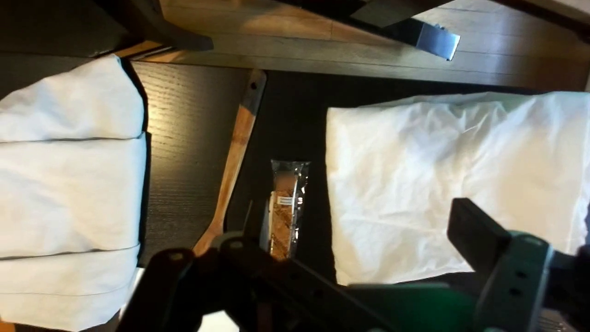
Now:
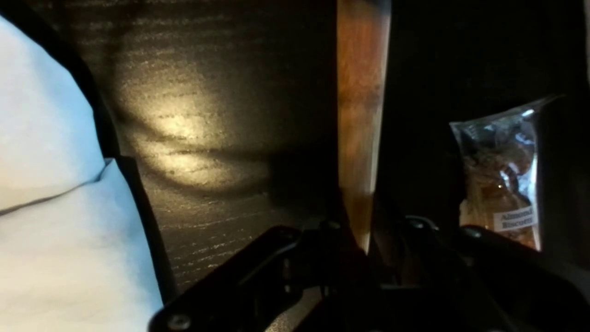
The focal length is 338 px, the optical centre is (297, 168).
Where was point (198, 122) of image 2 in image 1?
[181, 129]
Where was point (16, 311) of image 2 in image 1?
[87, 176]
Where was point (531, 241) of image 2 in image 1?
[288, 211]
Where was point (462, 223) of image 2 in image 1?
[269, 199]
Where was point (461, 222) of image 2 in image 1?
[269, 198]
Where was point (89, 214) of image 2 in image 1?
[131, 149]
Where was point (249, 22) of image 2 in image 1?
[211, 102]
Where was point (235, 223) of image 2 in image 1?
[182, 172]
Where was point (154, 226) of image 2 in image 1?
[149, 162]
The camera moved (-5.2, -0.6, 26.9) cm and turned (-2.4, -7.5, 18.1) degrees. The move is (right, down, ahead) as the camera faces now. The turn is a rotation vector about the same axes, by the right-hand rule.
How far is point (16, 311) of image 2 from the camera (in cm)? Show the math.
Same point in image 1: (87, 176)
Lens distortion: small
Corrected for the turn = (87, 176) rotated by (2.4, 7.5, -18.1) degrees = (154, 216)
Parallax in x = 154 - 16 = 138 px
Pixels from centre = 154 - 297 = -143 px
Depth = (focal length * move right - pixels from centre * move ahead) / parallax = (338 * (-5.2) - (-143) * 26.9) / 138 = (-1757.6 - (-3846.7)) / 138 = 2089.1 / 138 = 15.1 cm
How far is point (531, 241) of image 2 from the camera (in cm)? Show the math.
Same point in image 1: (288, 211)
Lens distortion: small
Corrected for the turn = (288, 211) rotated by (2.4, 7.5, -18.1) degrees = (343, 191)
Parallax in x = 343 - 531 = -188 px
Pixels from centre = 343 - 297 = 46 px
Depth = (focal length * move right - pixels from centre * move ahead) / parallax = (338 * (-5.2) - 46 * 26.9) / (-188) = (-1757.6 - 1237.4) / (-188) = -2995 / (-188) = 15.9 cm
